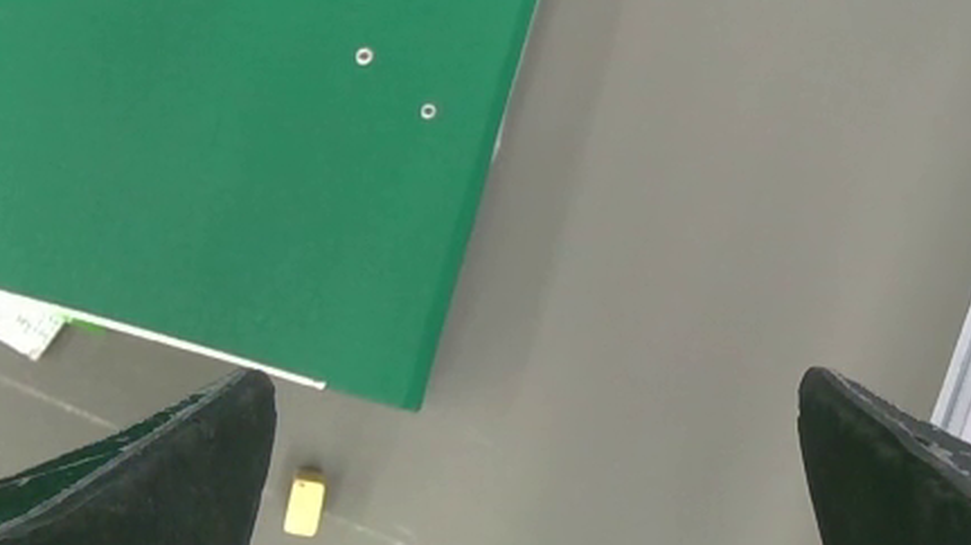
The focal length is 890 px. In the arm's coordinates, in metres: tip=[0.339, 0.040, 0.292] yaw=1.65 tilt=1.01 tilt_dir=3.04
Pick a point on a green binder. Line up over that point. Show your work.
Green binder: at (179, 57)
Going straight down, the gripper lands at: (395, 373)
Offset right in the image ≈ -0.085 m
Offset up in the image ≈ 0.124 m
Image right, in the arm's axes = (cos(yaw), sin(yaw)) = (cos(1.65), sin(1.65)) = (-0.079, 0.997)
Image up, in the arm's axes = (-sin(yaw), cos(yaw)) = (-0.997, -0.079)
Move = offset right * image right + offset up * image up = -0.085 * (-0.079, 0.997) + 0.124 * (-0.997, -0.079) = (-0.117, -0.095) m
New position = tip + move = (0.339, 0.040) + (-0.117, -0.095) = (0.222, -0.055) m
Distance to move = sqrt((-0.117)^2 + (-0.095)^2) = 0.151 m
Lined up before moving (within 0.02 m)? 0.151 >= 0.02, so no
